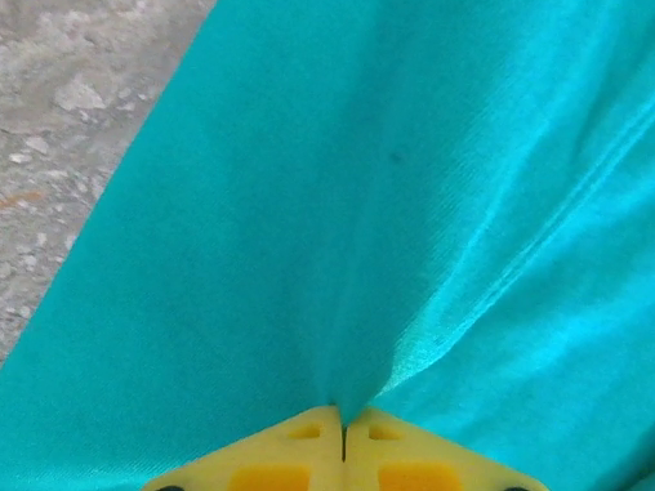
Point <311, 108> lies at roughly 10.9 cm from the camera.
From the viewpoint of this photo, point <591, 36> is 9.8 cm away.
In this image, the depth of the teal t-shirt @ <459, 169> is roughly 10.1 cm.
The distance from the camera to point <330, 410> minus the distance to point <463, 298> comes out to -2.7 cm.
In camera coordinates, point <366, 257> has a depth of 11.1 cm.
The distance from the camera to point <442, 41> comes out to 9.8 cm.
